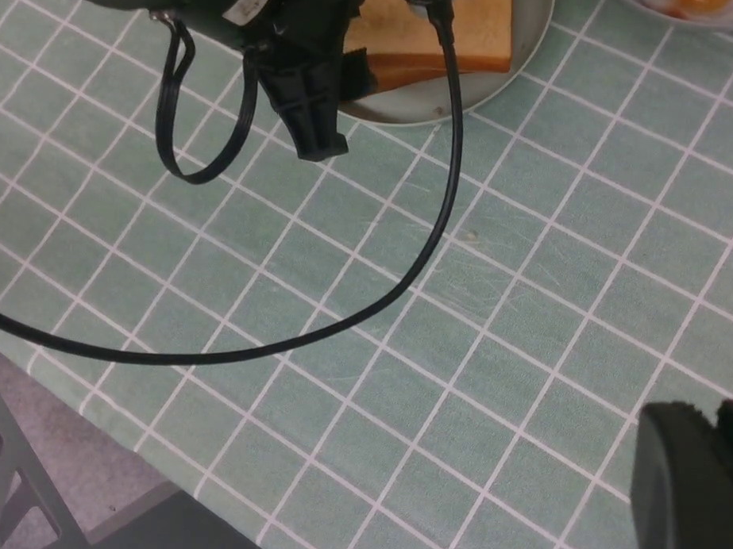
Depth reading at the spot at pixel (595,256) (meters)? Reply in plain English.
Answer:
Close to 0.432 m.
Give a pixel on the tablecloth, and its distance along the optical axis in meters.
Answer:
(526,301), 0.434 m
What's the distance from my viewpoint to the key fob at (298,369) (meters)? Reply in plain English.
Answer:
There isn't a key fob in this view.
